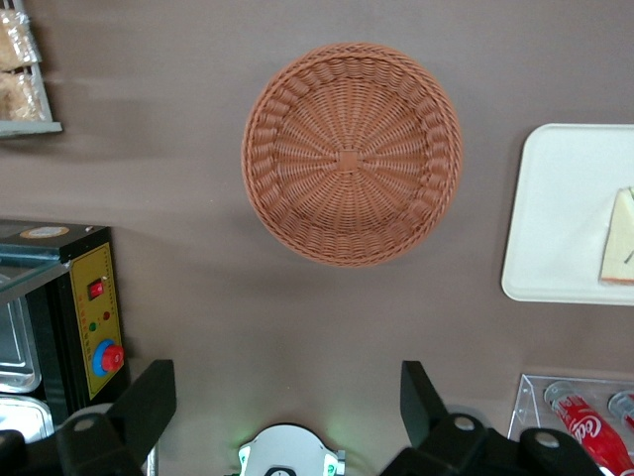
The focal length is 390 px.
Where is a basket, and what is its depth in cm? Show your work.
Pixel: (353, 143)
Endpoints: (352, 44), (352, 266)
Size in pixels = 266 - 44 = 222 px
Physical size ≈ 28.9 cm
Distance = focal length × physical size / size in pixels = 390 × 28.9 / 222 = 50.8 cm
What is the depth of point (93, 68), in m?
0.554
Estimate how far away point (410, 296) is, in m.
0.621
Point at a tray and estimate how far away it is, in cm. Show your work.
Pixel: (576, 169)
Endpoints: (568, 124), (568, 301)
Size in pixels = 301 - 124 = 177 px
Physical size ≈ 27.1 cm
Distance = focal length × physical size / size in pixels = 390 × 27.1 / 177 = 59.7 cm
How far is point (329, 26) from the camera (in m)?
0.514
